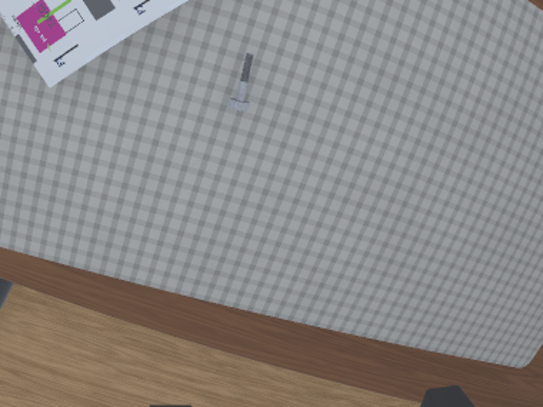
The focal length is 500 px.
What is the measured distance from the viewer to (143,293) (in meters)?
0.398

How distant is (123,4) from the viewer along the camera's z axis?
0.292m

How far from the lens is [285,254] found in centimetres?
40.4

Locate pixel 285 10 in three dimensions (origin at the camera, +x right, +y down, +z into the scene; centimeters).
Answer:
(1.3, -13.4, 33.2)

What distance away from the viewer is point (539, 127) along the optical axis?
403 millimetres

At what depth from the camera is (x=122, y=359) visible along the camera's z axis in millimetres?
771

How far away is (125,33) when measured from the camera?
30.0 centimetres

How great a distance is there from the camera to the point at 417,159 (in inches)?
15.46

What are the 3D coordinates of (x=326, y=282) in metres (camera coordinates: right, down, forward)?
(0.048, 0.066, 0.421)

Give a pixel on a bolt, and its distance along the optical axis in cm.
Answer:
(243, 83), 33.6 cm

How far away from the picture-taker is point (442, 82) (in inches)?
14.63
